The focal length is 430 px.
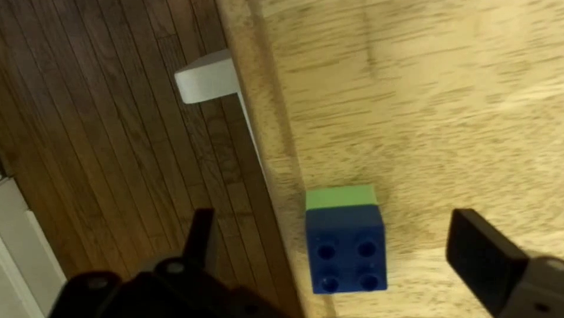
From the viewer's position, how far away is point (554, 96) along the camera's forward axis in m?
0.192

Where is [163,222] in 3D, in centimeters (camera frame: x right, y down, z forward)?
(-37.5, 19.9, 134.2)

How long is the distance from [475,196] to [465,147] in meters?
0.025

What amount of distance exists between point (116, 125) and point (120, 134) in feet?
0.097

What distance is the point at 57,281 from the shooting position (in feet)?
4.630

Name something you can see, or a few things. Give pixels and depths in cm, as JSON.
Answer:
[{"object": "tabletop", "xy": [461, 103], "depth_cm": 19.5}]

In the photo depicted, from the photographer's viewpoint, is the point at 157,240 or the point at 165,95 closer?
the point at 165,95

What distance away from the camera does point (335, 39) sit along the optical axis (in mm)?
188

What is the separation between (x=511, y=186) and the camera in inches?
8.20

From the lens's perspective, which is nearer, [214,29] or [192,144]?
[214,29]

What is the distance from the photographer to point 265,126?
0.678ft

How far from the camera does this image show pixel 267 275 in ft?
4.535

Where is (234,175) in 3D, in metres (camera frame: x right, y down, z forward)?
(-0.141, 0.048, 1.264)

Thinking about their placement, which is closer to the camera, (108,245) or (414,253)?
(414,253)

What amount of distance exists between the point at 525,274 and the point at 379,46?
0.109 meters

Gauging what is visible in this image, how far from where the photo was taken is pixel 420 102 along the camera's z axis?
196mm

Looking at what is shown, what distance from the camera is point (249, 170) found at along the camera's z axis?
125.5 centimetres

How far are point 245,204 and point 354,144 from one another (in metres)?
1.108
